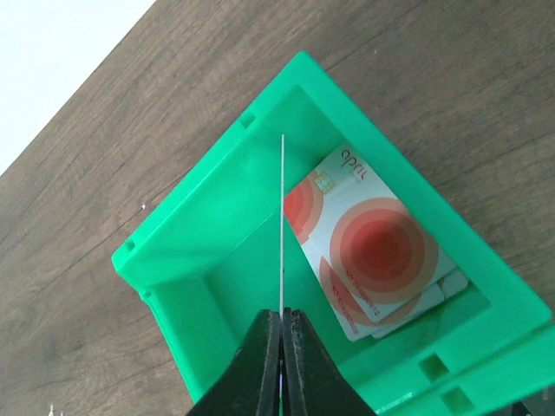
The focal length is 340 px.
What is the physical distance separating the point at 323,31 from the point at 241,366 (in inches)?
8.46

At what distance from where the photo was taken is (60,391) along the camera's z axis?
12.54 inches

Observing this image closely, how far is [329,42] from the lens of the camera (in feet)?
0.70

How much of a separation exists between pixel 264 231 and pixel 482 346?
146 mm

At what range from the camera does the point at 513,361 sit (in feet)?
0.29

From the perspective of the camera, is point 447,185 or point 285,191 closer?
point 447,185

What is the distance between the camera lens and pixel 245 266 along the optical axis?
8.94 inches

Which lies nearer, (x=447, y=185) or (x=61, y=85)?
(x=447, y=185)

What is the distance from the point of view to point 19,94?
33.8 centimetres

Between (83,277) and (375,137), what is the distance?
30.9 cm

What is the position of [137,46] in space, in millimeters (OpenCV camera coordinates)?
(-128, -150, 311)

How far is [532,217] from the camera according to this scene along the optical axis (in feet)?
0.51

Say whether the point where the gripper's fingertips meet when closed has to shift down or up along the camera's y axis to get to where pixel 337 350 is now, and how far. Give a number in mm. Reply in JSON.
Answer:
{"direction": "down", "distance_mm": 46}

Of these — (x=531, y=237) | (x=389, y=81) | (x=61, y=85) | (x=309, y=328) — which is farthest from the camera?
(x=61, y=85)

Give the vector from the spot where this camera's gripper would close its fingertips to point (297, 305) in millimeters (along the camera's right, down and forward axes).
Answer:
(12, 25, 111)

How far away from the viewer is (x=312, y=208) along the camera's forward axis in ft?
0.64

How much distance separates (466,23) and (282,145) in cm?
12.0

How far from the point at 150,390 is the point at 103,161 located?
0.677ft

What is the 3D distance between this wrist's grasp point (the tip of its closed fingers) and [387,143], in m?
0.07

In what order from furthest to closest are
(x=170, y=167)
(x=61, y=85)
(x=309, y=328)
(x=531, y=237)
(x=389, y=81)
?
1. (x=61, y=85)
2. (x=170, y=167)
3. (x=389, y=81)
4. (x=531, y=237)
5. (x=309, y=328)

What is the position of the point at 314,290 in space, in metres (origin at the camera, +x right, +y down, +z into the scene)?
(0.023, 0.049, 0.202)

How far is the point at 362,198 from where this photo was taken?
18.0 centimetres

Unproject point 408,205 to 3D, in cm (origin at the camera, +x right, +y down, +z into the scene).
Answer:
(4.3, -0.1, 10.8)

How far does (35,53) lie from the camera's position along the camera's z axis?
309 millimetres

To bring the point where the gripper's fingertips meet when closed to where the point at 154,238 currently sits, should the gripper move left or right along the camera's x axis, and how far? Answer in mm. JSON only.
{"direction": "left", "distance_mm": 63}

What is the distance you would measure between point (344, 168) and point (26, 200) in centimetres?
38.0
